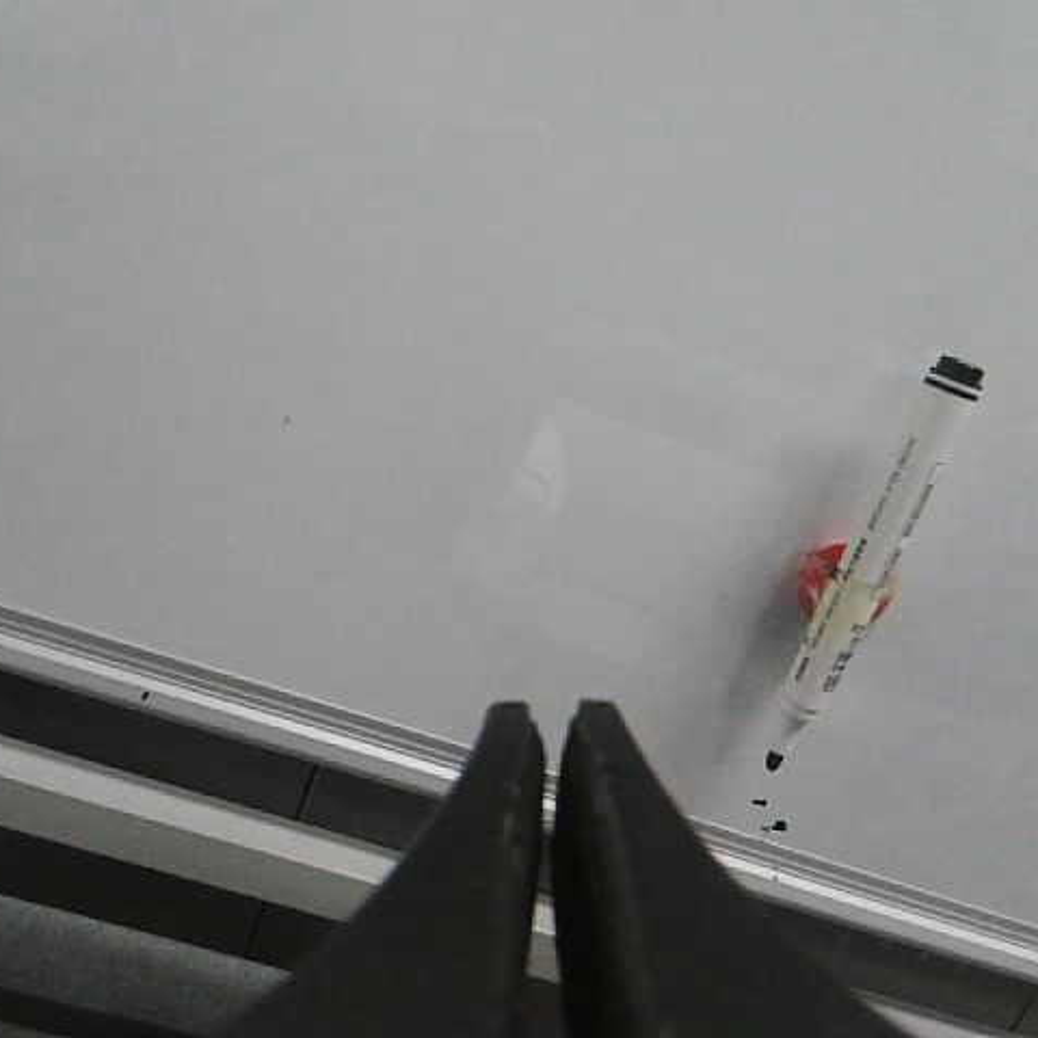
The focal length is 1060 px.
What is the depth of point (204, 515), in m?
0.317
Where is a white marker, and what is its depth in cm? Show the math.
Pixel: (842, 621)
Edge pixels: (772, 768), (964, 361)
Size in pixels = √((964 - 772)² + (768 - 361)²) = 450 px
Physical size ≈ 13.4 cm
Depth = focal length × physical size / size in pixels = 1060 × 13.4 / 450 = 31.6 cm
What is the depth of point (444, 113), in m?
0.288
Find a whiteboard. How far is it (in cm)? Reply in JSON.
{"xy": [414, 366], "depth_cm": 30.7}
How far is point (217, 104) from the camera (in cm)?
28.4
